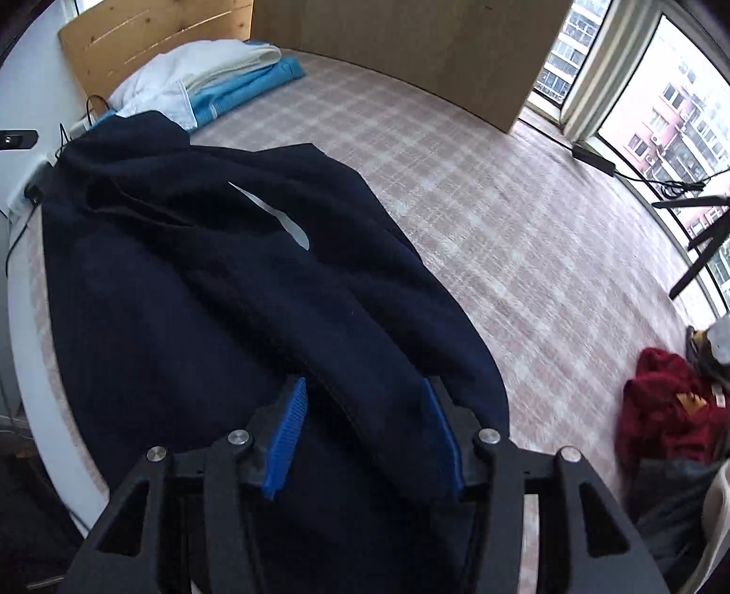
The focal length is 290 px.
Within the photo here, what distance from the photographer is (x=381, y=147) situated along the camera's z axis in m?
0.29

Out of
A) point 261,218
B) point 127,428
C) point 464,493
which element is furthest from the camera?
point 261,218

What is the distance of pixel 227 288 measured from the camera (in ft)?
0.48

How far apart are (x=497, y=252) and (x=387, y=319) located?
5.88 inches

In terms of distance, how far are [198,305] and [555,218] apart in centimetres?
36.2

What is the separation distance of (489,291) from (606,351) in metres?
0.15

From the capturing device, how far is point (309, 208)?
19.4 cm

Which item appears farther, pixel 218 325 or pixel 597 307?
pixel 597 307

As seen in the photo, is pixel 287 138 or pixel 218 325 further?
pixel 287 138

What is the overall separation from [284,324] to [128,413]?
0.352 feet

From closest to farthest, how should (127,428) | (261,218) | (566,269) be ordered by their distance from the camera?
1. (127,428)
2. (261,218)
3. (566,269)

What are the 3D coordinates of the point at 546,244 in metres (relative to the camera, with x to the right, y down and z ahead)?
(0.192, -0.056, 0.263)

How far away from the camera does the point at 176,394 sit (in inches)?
4.80

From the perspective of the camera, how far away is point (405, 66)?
0.33m

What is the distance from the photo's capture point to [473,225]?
0.854 ft

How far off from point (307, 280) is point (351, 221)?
0.190 ft

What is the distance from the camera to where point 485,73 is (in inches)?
10.35

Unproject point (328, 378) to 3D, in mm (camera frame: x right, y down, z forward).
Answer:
(-17, 37, 129)

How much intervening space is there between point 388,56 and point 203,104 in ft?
0.91

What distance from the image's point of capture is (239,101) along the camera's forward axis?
11.78 inches

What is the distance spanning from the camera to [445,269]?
9.34 inches

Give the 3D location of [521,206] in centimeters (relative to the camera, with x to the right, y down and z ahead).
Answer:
(17.5, -10.2, 28.1)

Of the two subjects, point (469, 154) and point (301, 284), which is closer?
point (301, 284)
